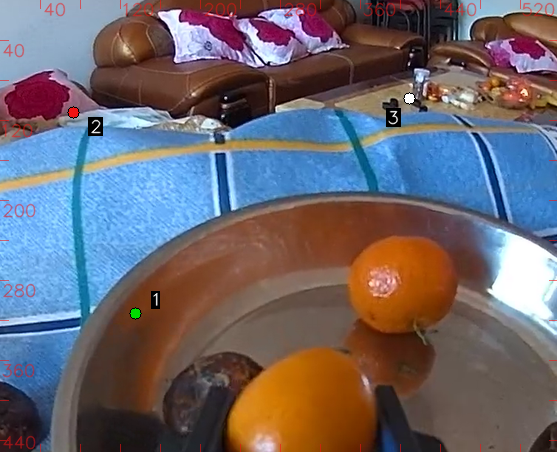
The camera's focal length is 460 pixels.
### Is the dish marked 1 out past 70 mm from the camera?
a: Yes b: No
a

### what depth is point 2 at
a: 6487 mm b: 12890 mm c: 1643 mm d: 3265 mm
c

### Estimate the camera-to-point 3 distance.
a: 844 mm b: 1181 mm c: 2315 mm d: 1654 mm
d

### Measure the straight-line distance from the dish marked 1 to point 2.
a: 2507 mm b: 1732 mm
b

